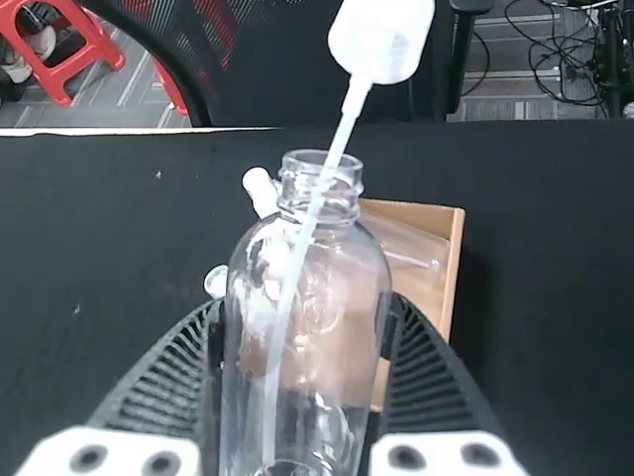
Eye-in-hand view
In this picture, how far from the camera is the bottle at pixel x=298, y=317? [centimetres] A rough figure will do.

Close to 12 centimeters.

In this picture, how far from the camera is the surface at x=361, y=20? [centimetres] A rough figure will do.

Close to 11 centimeters.

In this picture, how far from the camera is the surface at x=95, y=437? [centimetres] A rough figure will do.

Close to 8 centimeters.

In this picture, how far from the camera is the surface at x=134, y=283? [centimetres] A rough figure will do.

Close to 45 centimeters.

